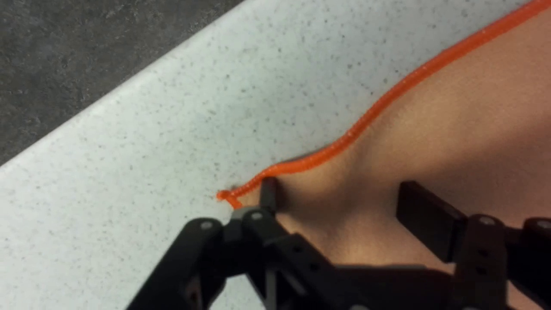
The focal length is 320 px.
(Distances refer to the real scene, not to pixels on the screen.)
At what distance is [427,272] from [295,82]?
0.095m

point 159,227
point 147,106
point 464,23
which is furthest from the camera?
point 159,227

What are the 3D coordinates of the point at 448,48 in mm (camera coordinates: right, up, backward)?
(74, 46, -136)

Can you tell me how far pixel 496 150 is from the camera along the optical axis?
0.474ft

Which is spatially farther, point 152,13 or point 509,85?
point 152,13

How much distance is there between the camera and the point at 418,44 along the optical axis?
5.43 inches

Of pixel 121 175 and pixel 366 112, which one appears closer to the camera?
pixel 366 112

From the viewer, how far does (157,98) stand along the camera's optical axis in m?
0.157

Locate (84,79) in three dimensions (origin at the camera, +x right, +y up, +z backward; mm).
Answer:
(-700, 276, -1151)

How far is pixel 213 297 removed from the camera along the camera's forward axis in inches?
4.46

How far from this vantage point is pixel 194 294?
0.090m

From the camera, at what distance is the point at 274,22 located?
14.0 cm

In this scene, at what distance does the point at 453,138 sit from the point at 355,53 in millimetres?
60

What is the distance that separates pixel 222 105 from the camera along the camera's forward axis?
0.155 meters

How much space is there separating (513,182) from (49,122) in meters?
1.469

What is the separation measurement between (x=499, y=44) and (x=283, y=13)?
0.092 meters

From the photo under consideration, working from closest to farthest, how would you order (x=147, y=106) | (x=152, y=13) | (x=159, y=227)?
(x=147, y=106) → (x=159, y=227) → (x=152, y=13)

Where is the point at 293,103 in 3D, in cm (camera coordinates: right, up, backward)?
(0.8, 2.5, -15.2)

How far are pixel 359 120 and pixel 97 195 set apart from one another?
15.0cm

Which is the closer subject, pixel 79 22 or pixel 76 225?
pixel 76 225

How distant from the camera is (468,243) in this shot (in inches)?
3.83

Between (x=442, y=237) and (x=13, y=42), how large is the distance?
1485 millimetres

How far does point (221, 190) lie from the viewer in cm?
17.2
